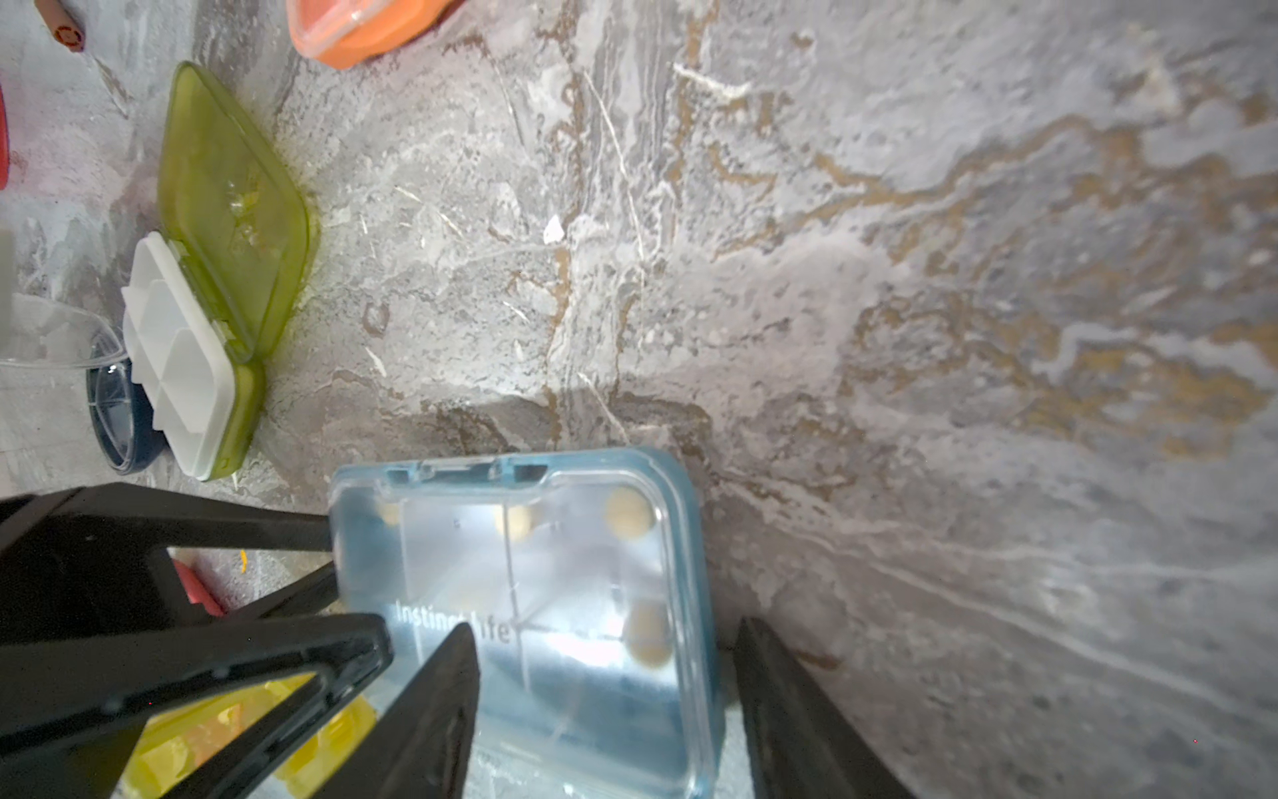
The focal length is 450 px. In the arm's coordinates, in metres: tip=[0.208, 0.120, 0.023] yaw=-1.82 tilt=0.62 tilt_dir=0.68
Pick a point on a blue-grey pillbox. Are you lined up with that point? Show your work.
Blue-grey pillbox: pixel (524, 595)
Spot straight below the gripper: (616, 648)
Gap right in the image ≈ -0.020 m
Gap up in the image ≈ 0.007 m
Image right, in the arm's axes = (cos(yaw), sin(yaw)) = (cos(-1.82), sin(-1.82)) = (-0.247, -0.969)
Image up, in the arm's axes = (-sin(yaw), cos(yaw)) = (0.969, -0.247)
Move = gap right × image right + gap up × image up = -0.020 × (-0.247, -0.969) + 0.007 × (0.969, -0.247) = (0.012, 0.018) m
Target = tip + move = (0.208, 0.120) + (0.012, 0.018) = (0.220, 0.138) m
Distance to move = √(0.012² + 0.018²) = 0.022 m
Lined up (within 0.02 m)? 0.022 ≥ 0.02, so no
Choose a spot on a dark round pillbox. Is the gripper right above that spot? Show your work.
Dark round pillbox: pixel (114, 414)
Spot straight below the gripper: (616, 648)
Gap right in the image ≈ -0.313 m
Gap up in the image ≈ 0.022 m
Image right, in the arm's axes = (cos(yaw), sin(yaw)) = (cos(-1.82), sin(-1.82)) = (-0.247, -0.969)
Image up, in the arm's axes = (-sin(yaw), cos(yaw)) = (0.969, -0.247)
Move = gap right × image right + gap up × image up = -0.313 × (-0.247, -0.969) + 0.022 × (0.969, -0.247) = (0.099, 0.298) m
Target = tip + move = (0.208, 0.120) + (0.099, 0.298) = (0.307, 0.418) m
Distance to move = √(0.099² + 0.298²) = 0.314 m
Lined up (within 0.02 m)? 0.314 ≥ 0.02, so no
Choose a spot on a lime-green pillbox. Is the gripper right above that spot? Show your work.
Lime-green pillbox: pixel (228, 228)
Spot straight below the gripper: (616, 648)
Gap right in the image ≈ -0.187 m
Gap up in the image ≈ 0.102 m
Image right, in the arm's axes = (cos(yaw), sin(yaw)) = (cos(-1.82), sin(-1.82)) = (-0.247, -0.969)
Image up, in the arm's axes = (-sin(yaw), cos(yaw)) = (0.969, -0.247)
Move = gap right × image right + gap up × image up = -0.187 × (-0.247, -0.969) + 0.102 × (0.969, -0.247) = (0.145, 0.156) m
Target = tip + move = (0.208, 0.120) + (0.145, 0.156) = (0.353, 0.276) m
Distance to move = √(0.145² + 0.156²) = 0.213 m
Lined up (within 0.02 m)? 0.213 ≥ 0.02, so no
